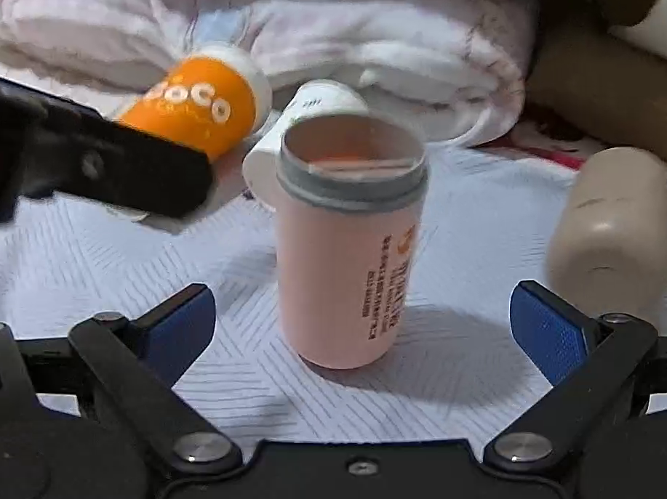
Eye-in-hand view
Which direction, left or right as seen by the camera, moves the beige bottle located at (609, 249) horizontally farther from the grey lid? Answer: Right.
If someone meant to list the grey lid and the beige bottle located at (609, 249) from left to right but mistakenly went right to left, which would they name first, the beige bottle located at (609, 249) or the grey lid? Answer: The beige bottle.
If you pan a magnifier downward starting at the photo's top edge, which of the grey lid or the beige bottle located at (609, 249) does it pass over first? Answer: The grey lid.
